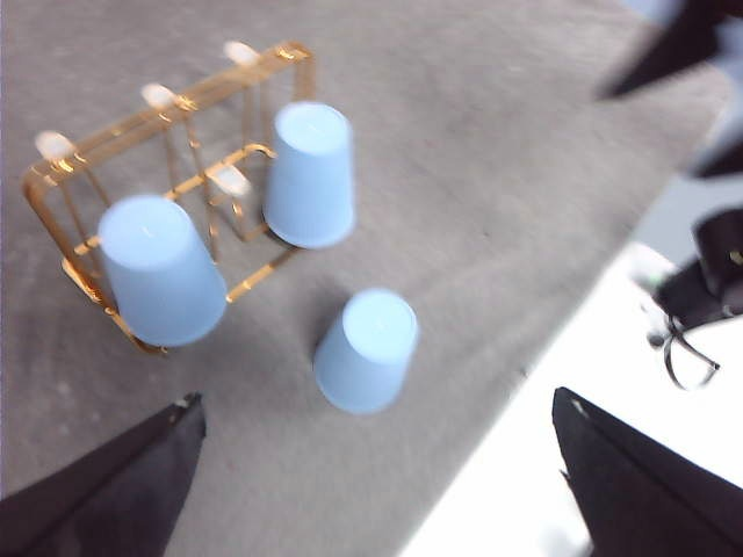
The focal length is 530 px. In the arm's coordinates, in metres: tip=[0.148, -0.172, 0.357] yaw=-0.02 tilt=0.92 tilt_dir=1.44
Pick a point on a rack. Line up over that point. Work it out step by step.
Rack: at (70, 248)
Spot straight below the gripper: (322, 548)
Error right in the image ~ -0.198 m
Error up in the image ~ 0.184 m
Image right, in the arm's axes = (cos(yaw), sin(yaw)) = (cos(-0.02), sin(-0.02)) = (1.000, -0.020)
Image up, in the arm's axes = (-sin(yaw), cos(yaw)) = (0.020, 1.000)
Move = error right * image right + error up * image up = -0.198 * (1.000, -0.020) + 0.184 * (0.020, 1.000) = (-0.194, 0.188) m
Target = tip + move = (0.148, -0.172) + (-0.194, 0.188) = (-0.046, 0.016) m
Length of the move = sqrt((-0.194)**2 + 0.188**2) = 0.270 m
Lined up to begin with (within 0.02 m)? 0.270 >= 0.02, so no
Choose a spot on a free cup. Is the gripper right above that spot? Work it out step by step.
Free cup: at (368, 352)
Spot straight below the gripper: (322, 548)
Error right in the image ~ 0.020 m
Error up in the image ~ 0.109 m
Image right, in the arm's axes = (cos(yaw), sin(yaw)) = (cos(-0.02), sin(-0.02)) = (1.000, -0.020)
Image up, in the arm's axes = (-sin(yaw), cos(yaw)) = (0.020, 1.000)
Move = error right * image right + error up * image up = 0.020 * (1.000, -0.020) + 0.109 * (0.020, 1.000) = (0.022, 0.109) m
Target = tip + move = (0.148, -0.172) + (0.022, 0.109) = (0.170, -0.063) m
Length of the move = sqrt(0.022**2 + 0.109**2) = 0.111 m
Lined up (within 0.02 m)? 0.111 >= 0.02, so no
